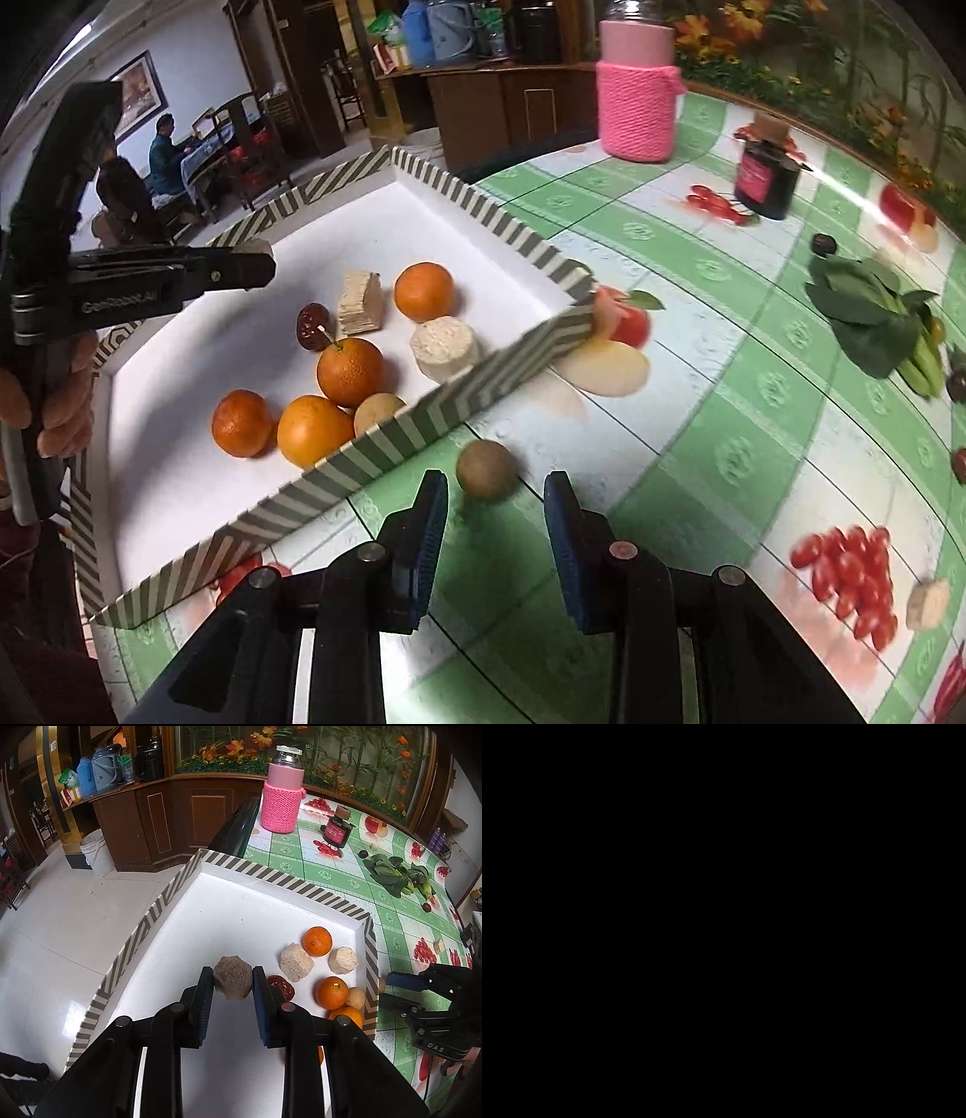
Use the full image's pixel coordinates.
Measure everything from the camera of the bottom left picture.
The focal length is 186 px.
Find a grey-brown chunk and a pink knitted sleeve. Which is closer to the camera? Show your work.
Grey-brown chunk: at (233, 984), depth ≈ 10.7 cm
Pink knitted sleeve: at (282, 804), depth ≈ 28.9 cm
Depths: 10.7 < 28.9
Answer: grey-brown chunk
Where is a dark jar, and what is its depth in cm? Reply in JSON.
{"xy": [336, 830], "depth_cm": 31.3}
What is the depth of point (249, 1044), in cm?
12.9
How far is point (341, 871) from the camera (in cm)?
28.6
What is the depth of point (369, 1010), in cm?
12.4
